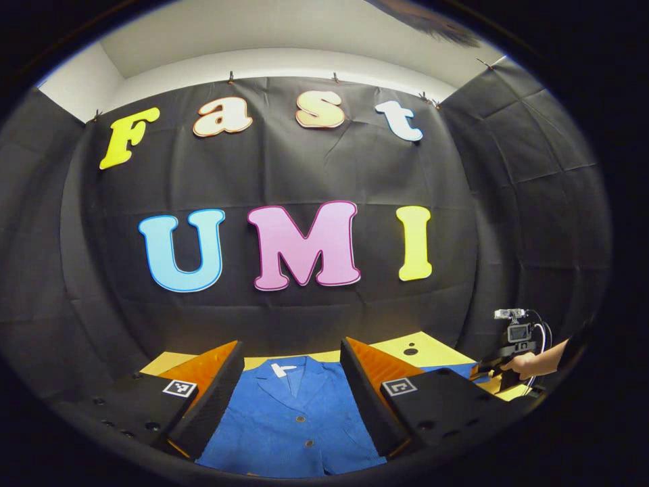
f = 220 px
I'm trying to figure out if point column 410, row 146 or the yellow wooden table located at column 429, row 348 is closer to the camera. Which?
The yellow wooden table located at column 429, row 348
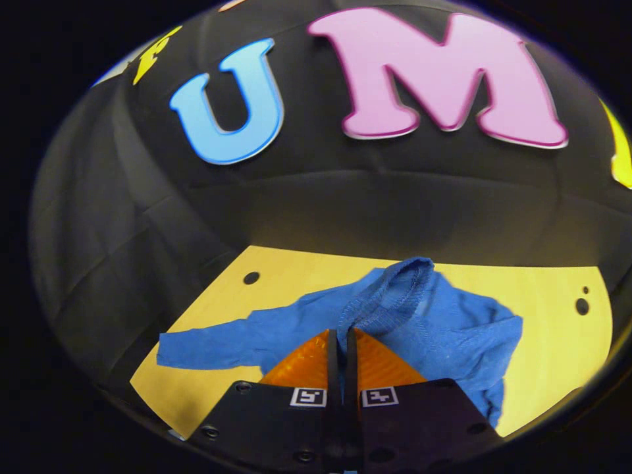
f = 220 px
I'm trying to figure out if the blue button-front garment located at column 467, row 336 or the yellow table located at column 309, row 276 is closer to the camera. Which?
The blue button-front garment
